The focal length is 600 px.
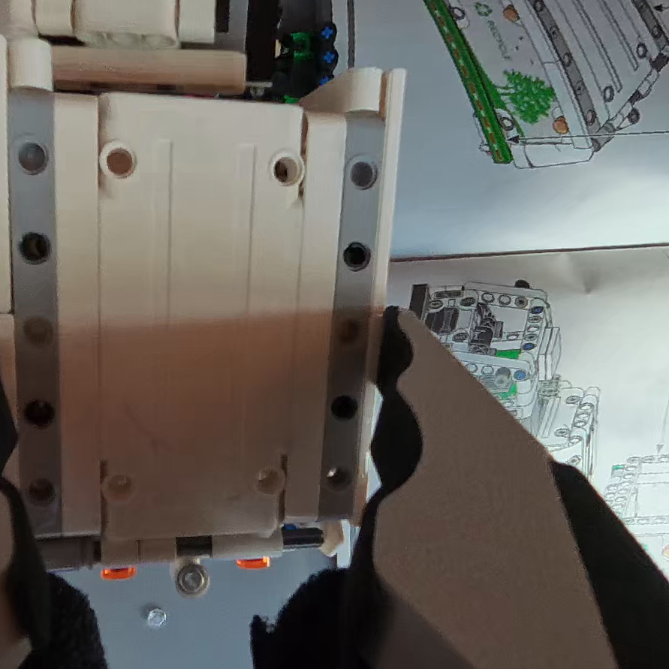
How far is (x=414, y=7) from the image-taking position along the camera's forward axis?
0.774ft

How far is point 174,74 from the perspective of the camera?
0.142 m

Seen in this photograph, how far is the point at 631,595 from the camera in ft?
0.253

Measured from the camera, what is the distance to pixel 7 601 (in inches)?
2.40

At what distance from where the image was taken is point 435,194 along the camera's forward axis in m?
0.238

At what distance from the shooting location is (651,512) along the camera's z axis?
269 mm

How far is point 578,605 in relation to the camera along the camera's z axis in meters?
0.074
